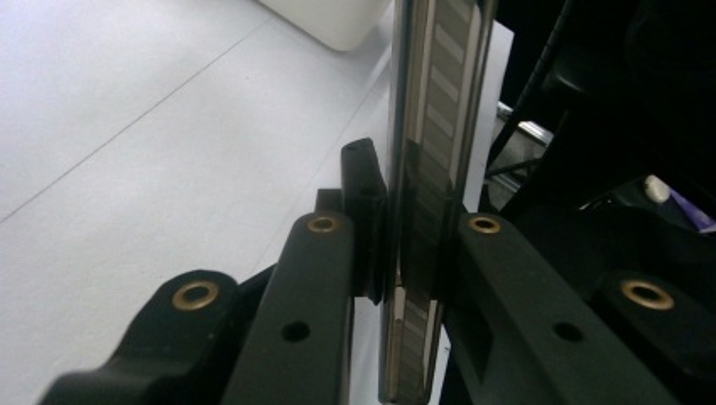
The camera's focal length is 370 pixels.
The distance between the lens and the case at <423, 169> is 74 mm.
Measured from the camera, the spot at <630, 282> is 65 mm away.
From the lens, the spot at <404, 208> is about 78 mm away.
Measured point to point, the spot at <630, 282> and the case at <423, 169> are 43 mm apart.
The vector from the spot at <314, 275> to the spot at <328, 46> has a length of 257 mm.
